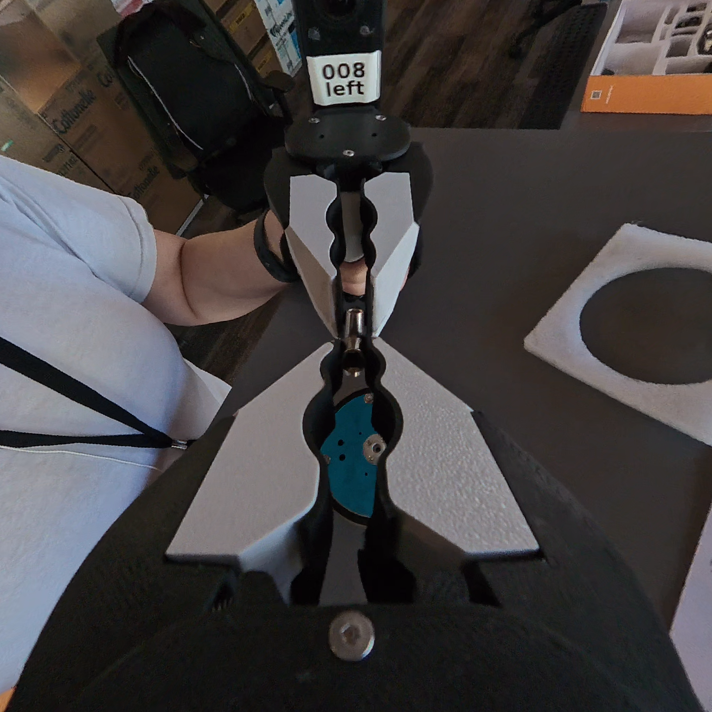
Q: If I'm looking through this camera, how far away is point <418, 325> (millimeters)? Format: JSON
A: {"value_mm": 301}
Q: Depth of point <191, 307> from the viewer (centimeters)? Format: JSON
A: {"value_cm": 44.2}
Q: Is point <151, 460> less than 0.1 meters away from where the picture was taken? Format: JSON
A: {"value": false}
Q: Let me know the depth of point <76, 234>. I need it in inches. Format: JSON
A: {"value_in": 13.3}
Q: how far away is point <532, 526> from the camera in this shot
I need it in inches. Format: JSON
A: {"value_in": 2.6}
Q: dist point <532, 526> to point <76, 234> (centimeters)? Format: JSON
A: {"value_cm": 41.4}
